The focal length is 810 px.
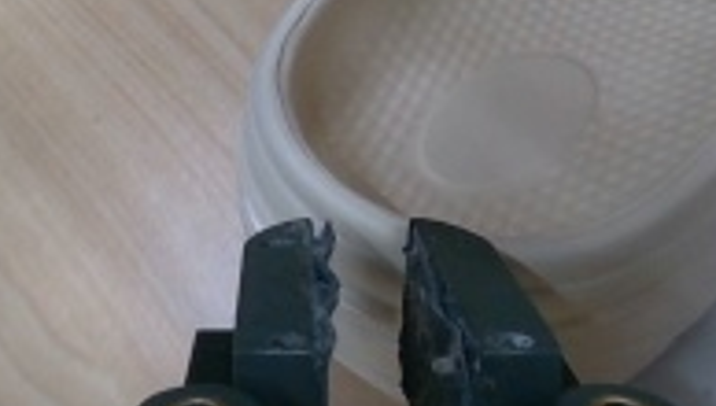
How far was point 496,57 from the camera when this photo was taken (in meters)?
0.163

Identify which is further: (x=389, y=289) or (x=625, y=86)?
(x=625, y=86)

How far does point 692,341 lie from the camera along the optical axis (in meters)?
0.160

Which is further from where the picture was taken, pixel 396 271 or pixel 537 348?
pixel 396 271

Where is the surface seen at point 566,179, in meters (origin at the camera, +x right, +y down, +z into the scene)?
(0.036, -0.004, 0.142)

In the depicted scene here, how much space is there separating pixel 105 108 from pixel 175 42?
28mm

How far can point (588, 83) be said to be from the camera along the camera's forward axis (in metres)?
0.161

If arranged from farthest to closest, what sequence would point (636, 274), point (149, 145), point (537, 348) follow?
point (149, 145), point (636, 274), point (537, 348)

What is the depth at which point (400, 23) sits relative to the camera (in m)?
0.153

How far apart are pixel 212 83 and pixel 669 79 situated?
112mm

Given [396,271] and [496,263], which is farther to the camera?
[396,271]

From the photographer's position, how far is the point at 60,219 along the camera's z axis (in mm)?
188

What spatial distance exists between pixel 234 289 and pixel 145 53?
8.0cm

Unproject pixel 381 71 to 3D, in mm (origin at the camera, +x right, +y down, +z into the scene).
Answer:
(4, -24, 151)

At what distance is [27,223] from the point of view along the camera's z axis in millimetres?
188

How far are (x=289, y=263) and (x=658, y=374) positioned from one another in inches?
3.79

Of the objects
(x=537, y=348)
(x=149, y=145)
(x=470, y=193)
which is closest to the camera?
(x=537, y=348)

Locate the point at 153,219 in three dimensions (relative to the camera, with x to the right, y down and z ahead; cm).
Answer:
(-4.9, 0.4, 18.8)

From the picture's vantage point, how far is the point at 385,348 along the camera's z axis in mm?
140

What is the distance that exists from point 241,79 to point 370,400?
95 mm

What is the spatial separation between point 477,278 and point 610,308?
0.033m

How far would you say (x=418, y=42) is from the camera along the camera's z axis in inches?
6.18

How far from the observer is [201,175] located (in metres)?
0.195
